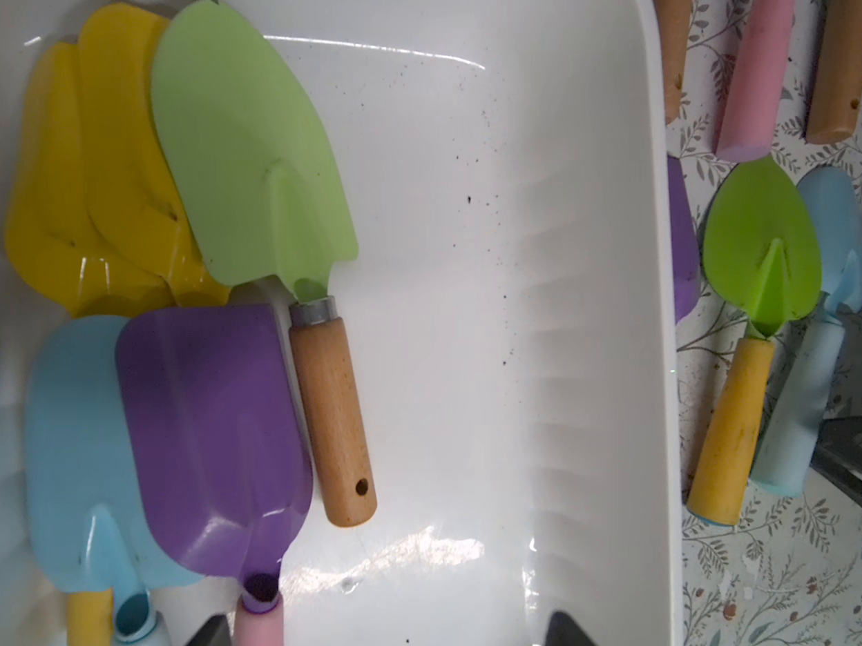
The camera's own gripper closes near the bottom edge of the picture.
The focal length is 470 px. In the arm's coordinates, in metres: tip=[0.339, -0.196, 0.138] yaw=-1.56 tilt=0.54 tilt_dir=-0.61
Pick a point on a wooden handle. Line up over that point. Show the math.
Wooden handle: pixel (319, 345)
Spot straight below the gripper: (311, 507)
Error right in the image ≈ 0.003 m
Error up in the image ≈ 0.058 m
Image right, in the arm's axes = (cos(yaw), sin(yaw)) = (cos(-1.56), sin(-1.56)) = (0.011, -1.000)
Image up, in the arm's axes = (-sin(yaw), cos(yaw)) = (1.000, 0.011)
Move = error right * image right + error up * image up = 0.003 * (0.011, -1.000) + 0.058 * (1.000, 0.011) = (0.058, -0.002) m
Goal = tip + move = (0.339, -0.196) + (0.058, -0.002) = (0.397, -0.198) m
Length of the move = sqrt(0.058^2 + (-0.002)^2) = 0.058 m
Lined up before moving (within 0.02 m)? 0.058 >= 0.02, so no
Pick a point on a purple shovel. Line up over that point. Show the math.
Purple shovel: pixel (204, 379)
Spot straight below the gripper: (311, 507)
Error right in the image ≈ -0.038 m
Error up in the image ≈ 0.046 m
Image right, in the arm's axes = (cos(yaw), sin(yaw)) = (cos(-1.56), sin(-1.56)) = (0.011, -1.000)
Image up, in the arm's axes = (-sin(yaw), cos(yaw)) = (1.000, 0.011)
Move = error right * image right + error up * image up = -0.038 * (0.011, -1.000) + 0.046 * (1.000, 0.011) = (0.046, 0.039) m
Goal = tip + move = (0.339, -0.196) + (0.046, 0.039) = (0.385, -0.157) m
Length of the move = sqrt(0.046^2 + 0.039^2) = 0.060 m
Lined up before moving (within 0.02 m)? 0.060 >= 0.02, so no
